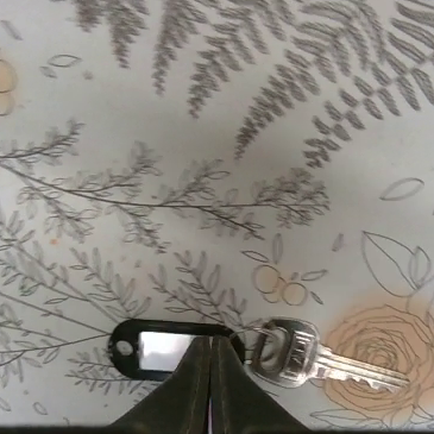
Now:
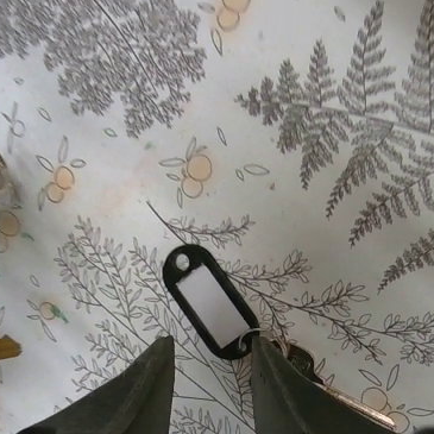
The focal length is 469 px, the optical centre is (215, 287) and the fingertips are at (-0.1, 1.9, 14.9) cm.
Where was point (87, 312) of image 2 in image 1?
out of view
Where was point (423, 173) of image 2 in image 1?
[244, 12]
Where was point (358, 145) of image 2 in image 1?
out of view
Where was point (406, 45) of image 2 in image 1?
out of view
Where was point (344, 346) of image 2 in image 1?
[219, 232]
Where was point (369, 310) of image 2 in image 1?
[233, 185]
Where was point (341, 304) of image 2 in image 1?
[204, 188]
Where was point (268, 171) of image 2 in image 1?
[78, 59]
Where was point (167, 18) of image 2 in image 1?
out of view
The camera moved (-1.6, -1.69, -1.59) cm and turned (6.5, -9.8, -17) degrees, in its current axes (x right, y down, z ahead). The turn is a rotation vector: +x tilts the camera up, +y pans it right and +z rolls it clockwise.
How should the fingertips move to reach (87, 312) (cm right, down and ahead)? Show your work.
Match in image 1: out of view, so can't triangulate
Estimated depth ~ 20.0 cm
Right of the camera = (x - centre x) * depth / focal length = (87 - 215) * 20.0 / 469 = -5.5 cm
Down from the camera = (y - centre y) * depth / focal length = (312 - 287) * 20.0 / 469 = 1.1 cm
Offset = (right, down, depth) - fingertips = (-5.5, 1.1, 20.0) - (-0.1, 1.9, 14.9) = (-5.4, -0.8, 5.1) cm
Between the fingers? no
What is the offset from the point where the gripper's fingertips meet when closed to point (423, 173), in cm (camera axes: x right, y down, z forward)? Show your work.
Match in image 1: (244, 12)
Lens distortion: small
Corrected for the turn = (244, 12) rotated by (-6.5, 9.8, 17) degrees = (392, 101)
Shift in y = 101 - 173 = -72 px
Pixels from centre = 101 - 287 = -186 px
Depth = (focal length * move down - pixels from centre * move ahead) / shift = (469 * (-1.69) - (-186) * (-1.59)) / (-72) = (-792.61 - 295.74) / (-72) = -1088.35 / (-72) = 15.1 cm
Right of the camera = (x - centre x) * depth / focal length = (423 - 215) * 15.1 / 469 = 6.7 cm
Down from the camera = (y - centre y) * depth / focal length = (173 - 287) * 15.1 / 469 = -3.7 cm
Offset = (right, down, depth) - fingertips = (6.7, -3.7, 15.1) - (-0.1, 1.9, 14.9) = (6.8, -5.6, 0.2) cm
Between the fingers? no
